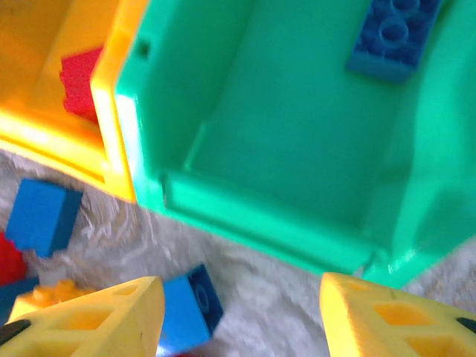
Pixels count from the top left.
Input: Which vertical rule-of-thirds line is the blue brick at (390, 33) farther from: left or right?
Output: left
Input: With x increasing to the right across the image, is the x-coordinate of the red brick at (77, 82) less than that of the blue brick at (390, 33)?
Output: yes
